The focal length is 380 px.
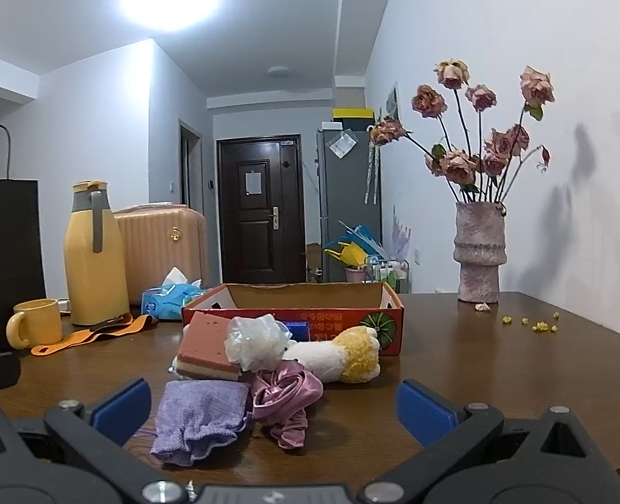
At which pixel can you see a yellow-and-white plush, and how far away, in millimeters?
[345, 353], 416 millimeters

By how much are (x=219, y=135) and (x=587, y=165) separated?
5.041 m

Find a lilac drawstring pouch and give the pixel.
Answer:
[201, 417]

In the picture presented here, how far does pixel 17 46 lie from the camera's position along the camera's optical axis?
2.209 metres

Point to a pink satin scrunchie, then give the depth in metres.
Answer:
(287,399), 0.297 metres

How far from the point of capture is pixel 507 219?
1.078m

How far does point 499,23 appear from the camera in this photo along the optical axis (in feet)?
3.013

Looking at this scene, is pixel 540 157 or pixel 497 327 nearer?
pixel 497 327

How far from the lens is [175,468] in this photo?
0.259 m

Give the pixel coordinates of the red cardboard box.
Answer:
(329, 321)

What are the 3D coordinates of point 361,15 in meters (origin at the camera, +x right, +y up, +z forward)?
(0.448, 1.891, 2.561)

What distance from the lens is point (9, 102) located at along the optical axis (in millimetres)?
2871

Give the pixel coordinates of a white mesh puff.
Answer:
[257, 338]

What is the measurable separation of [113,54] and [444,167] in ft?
11.317

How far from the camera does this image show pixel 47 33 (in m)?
2.226

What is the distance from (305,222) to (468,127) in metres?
3.920

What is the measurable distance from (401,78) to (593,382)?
2.318m

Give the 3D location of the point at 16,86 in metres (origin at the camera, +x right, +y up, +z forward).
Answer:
(-2.766, 1.734, 2.589)

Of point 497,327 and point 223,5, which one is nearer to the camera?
point 497,327

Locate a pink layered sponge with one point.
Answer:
[211, 346]

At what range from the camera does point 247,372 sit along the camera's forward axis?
0.382 meters

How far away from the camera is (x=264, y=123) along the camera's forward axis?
507.8 centimetres
